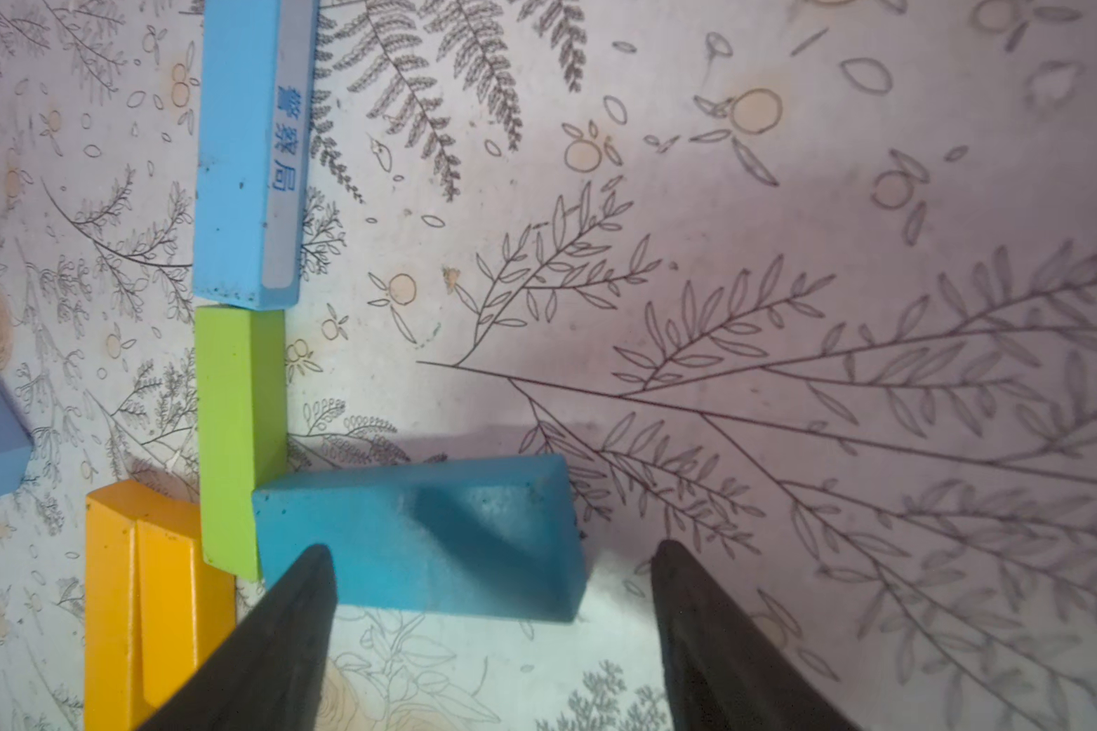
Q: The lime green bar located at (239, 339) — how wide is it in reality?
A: around 26 mm
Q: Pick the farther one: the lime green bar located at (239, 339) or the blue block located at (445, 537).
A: the lime green bar
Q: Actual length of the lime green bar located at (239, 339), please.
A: around 74 mm
